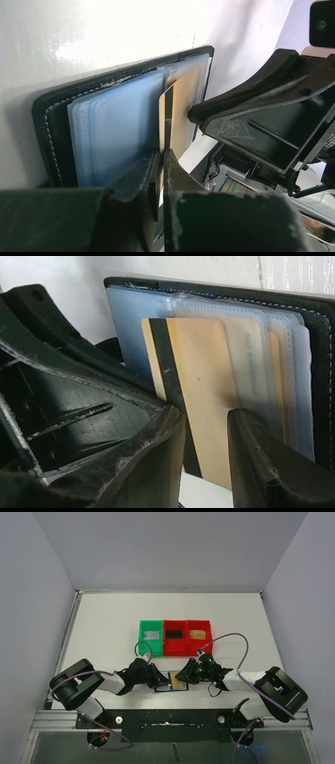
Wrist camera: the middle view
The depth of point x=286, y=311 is 114 mm.
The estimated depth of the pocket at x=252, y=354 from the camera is 132 mm.
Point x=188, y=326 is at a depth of 156 mm.
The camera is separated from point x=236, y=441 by 121 mm.
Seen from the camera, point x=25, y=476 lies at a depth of 35 mm.
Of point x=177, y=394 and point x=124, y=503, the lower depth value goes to point x=124, y=503.
